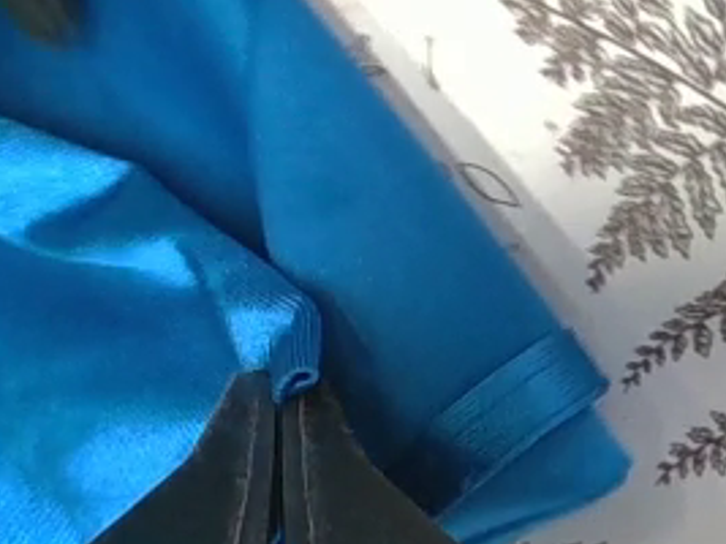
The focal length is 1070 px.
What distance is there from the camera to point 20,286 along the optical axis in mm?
175

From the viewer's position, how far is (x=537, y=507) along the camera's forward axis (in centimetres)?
13.8

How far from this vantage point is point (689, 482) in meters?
0.134

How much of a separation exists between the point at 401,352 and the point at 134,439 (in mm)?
57

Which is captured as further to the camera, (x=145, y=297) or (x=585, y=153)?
(x=145, y=297)

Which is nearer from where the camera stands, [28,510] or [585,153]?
[585,153]

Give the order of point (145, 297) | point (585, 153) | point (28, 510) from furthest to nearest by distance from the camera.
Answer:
point (28, 510) > point (145, 297) > point (585, 153)

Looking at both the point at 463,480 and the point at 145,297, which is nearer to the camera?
the point at 463,480

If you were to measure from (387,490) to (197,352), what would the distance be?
0.068m

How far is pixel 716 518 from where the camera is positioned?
133 millimetres

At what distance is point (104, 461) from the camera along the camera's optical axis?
179 mm

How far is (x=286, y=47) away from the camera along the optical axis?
0.146 m

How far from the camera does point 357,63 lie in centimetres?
14.7

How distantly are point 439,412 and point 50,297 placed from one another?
0.072 metres

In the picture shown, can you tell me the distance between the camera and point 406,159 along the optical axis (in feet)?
0.462

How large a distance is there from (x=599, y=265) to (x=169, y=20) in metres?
0.071

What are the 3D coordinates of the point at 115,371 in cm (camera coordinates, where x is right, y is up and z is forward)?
(-4.0, -1.6, 17.2)

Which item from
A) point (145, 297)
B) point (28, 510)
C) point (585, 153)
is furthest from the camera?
point (28, 510)

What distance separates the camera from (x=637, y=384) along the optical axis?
0.135 m

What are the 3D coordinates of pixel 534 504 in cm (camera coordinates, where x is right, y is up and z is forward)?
(2.1, -2.9, 13.7)

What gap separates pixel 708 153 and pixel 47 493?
0.133m

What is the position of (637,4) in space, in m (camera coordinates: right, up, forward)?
(0.032, 0.031, 0.126)

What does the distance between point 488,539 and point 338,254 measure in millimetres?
43
